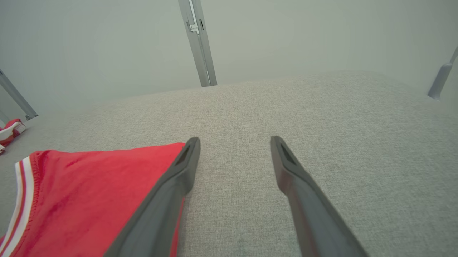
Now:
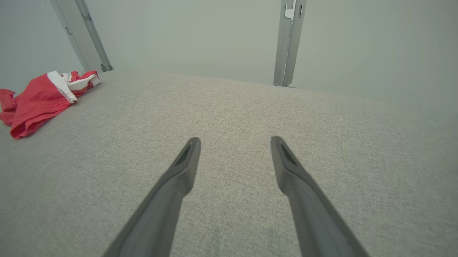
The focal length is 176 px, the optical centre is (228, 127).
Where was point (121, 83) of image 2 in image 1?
[47, 123]
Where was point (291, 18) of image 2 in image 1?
[197, 32]
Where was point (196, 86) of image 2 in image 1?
[121, 105]
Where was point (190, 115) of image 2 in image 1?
[115, 128]
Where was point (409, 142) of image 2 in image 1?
[277, 98]
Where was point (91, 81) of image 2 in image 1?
[15, 129]
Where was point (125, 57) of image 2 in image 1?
[51, 101]
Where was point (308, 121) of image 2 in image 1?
[210, 105]
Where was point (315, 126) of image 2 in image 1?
[214, 107]
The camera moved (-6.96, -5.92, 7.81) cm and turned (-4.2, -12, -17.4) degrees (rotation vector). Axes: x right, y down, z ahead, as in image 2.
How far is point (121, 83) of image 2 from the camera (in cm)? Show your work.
Match in image 1: (47, 123)
Lens distortion: too large to triangulate
Depth ~ 44.4 cm
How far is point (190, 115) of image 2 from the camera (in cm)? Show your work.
Match in image 1: (115, 128)
Lens distortion: small
With the camera's turn undone = (115, 128) rotated by (4.2, 12, 17.4) degrees = (166, 90)
Parallax in y = 90 - 115 = -25 px
Pixels from centre = 90 - 127 = -37 px
Depth = (focal length * move down - pixels from centre * move ahead) / parallax = (176 * (-5.92) - (-37) * 7.81) / (-25) = (-1041.92 - (-288.97)) / (-25) = -752.95 / (-25) = 30.1 cm
